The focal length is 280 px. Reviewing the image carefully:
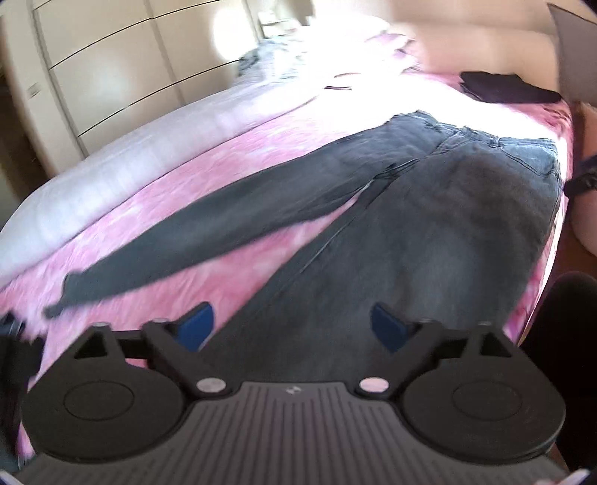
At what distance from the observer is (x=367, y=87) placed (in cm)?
94.6

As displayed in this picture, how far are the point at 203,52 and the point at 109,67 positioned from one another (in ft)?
2.60

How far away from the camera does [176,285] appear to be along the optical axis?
350 mm

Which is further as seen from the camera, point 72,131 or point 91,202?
point 72,131

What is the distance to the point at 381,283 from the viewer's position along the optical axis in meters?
0.25

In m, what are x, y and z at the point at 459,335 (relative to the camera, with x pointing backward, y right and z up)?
(-0.085, 0.059, -0.031)

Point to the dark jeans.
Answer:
(429, 224)

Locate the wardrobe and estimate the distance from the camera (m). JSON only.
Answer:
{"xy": [123, 75], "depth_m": 1.545}

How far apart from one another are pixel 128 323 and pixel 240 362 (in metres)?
0.20

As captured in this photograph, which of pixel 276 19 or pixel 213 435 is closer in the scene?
pixel 213 435

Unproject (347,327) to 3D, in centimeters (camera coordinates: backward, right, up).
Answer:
(-23.1, 4.3, -6.5)

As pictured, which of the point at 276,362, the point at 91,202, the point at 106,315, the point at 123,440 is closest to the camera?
the point at 123,440

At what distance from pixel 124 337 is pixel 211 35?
250.6 centimetres

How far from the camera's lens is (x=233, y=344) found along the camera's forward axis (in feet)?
0.80

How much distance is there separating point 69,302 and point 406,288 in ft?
1.79

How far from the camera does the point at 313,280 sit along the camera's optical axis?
0.27m

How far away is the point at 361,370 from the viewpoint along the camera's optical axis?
0.20m

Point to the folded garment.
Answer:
(504, 88)

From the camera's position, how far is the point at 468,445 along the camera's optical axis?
3.8cm

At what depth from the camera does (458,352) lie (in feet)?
0.27
